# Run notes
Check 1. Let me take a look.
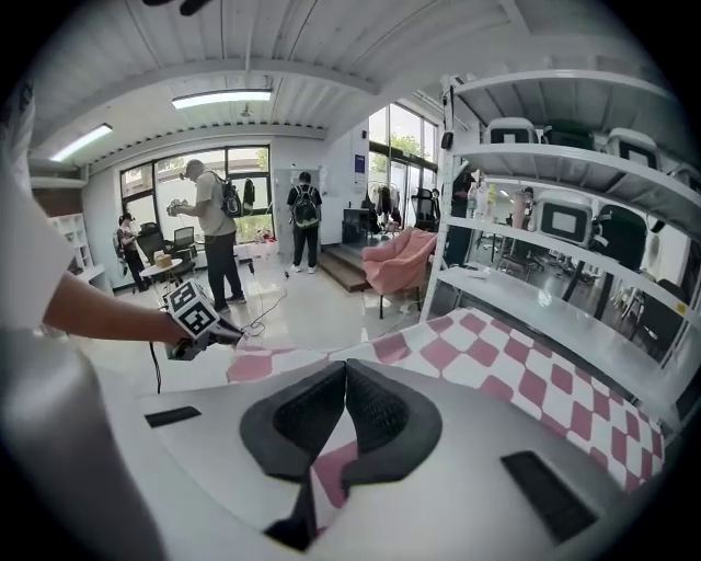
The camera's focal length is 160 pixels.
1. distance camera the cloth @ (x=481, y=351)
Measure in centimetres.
30 centimeters
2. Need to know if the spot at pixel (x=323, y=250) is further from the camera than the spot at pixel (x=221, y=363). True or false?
true
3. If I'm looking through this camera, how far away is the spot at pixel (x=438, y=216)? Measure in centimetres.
243 centimeters
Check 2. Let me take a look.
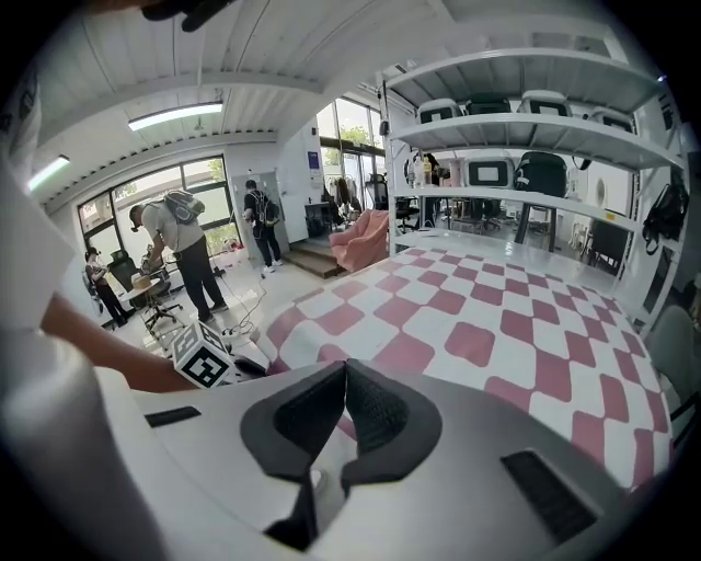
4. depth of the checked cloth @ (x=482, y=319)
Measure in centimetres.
24 centimeters
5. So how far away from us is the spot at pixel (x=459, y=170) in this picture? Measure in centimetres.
108 centimeters
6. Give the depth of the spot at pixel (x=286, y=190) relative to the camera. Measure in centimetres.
334 centimeters
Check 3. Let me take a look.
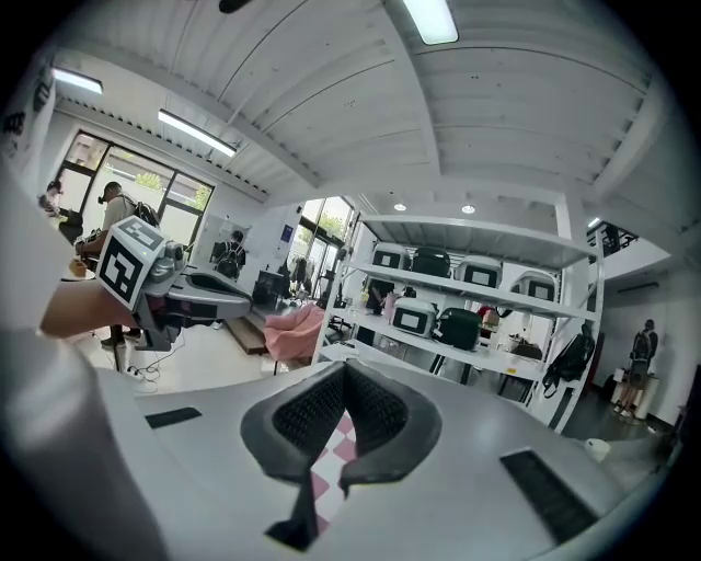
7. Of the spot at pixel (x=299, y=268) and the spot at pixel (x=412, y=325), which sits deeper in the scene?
the spot at pixel (x=299, y=268)
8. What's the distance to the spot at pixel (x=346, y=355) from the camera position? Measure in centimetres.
135 centimeters
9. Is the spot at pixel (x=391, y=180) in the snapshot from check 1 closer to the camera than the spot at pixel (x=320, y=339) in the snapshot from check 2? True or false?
false
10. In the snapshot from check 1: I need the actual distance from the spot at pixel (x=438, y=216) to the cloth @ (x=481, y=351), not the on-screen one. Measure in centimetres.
270 centimeters
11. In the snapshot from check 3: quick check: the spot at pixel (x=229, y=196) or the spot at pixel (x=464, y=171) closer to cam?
the spot at pixel (x=464, y=171)
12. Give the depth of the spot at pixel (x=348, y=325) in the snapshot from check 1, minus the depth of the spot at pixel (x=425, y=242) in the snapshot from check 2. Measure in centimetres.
40 centimeters
